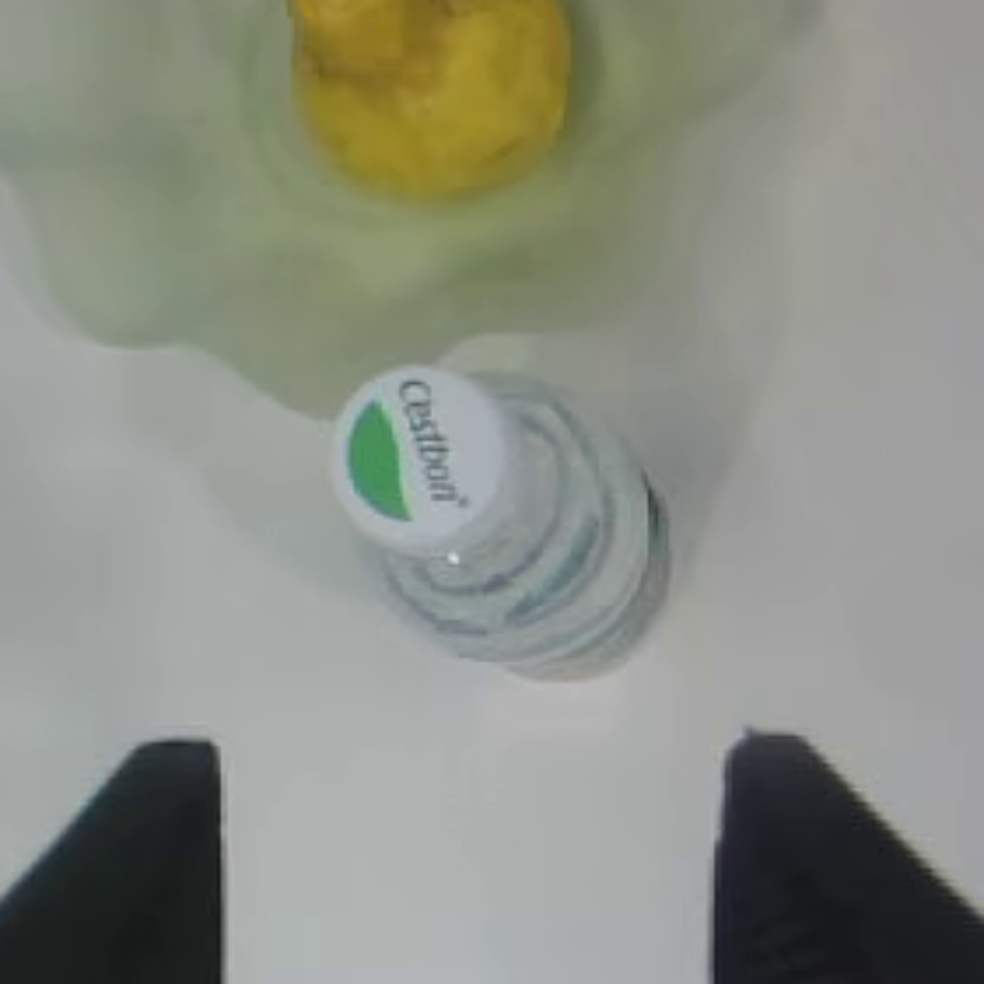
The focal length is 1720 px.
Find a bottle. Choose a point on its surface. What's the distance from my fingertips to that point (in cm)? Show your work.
Where the fingertips would meet: at (464, 863), depth: about 12.0 cm
Bottle: at (513, 520), depth: about 29.2 cm
Ahead = object depth - fingertip depth = 29.2 - 12.0 = 17.2 cm
Right of the fingertips: about 1.1 cm
Down from the fingertips: about -1.3 cm
Total distance = sqrt(ahead^2 + right^2 + down^2) = sqrt(17.2^2 + 1.1^2 + (-1.3)^2) = 17.3 cm
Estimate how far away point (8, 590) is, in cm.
48.7
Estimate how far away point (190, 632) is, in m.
0.472
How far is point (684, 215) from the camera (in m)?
0.468
